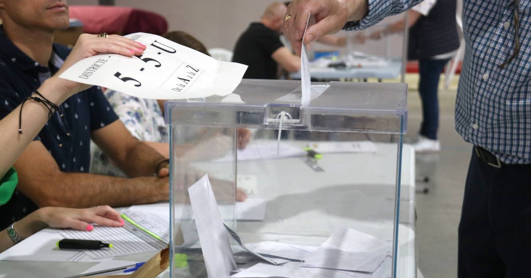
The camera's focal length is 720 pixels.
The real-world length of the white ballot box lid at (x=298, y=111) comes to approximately 0.400 metres.
